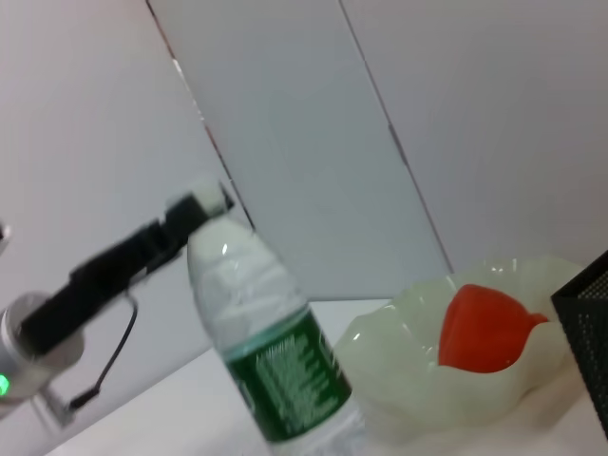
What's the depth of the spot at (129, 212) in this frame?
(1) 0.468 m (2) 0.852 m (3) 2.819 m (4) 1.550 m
(2)
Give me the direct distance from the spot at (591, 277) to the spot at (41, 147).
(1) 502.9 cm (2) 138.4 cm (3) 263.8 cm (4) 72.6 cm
(4)
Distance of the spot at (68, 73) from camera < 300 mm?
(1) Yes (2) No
(2)
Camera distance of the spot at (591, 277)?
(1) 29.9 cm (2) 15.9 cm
(1)
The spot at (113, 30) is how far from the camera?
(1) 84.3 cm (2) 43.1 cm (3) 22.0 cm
(1)
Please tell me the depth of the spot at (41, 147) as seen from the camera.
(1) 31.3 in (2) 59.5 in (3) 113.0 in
(1)
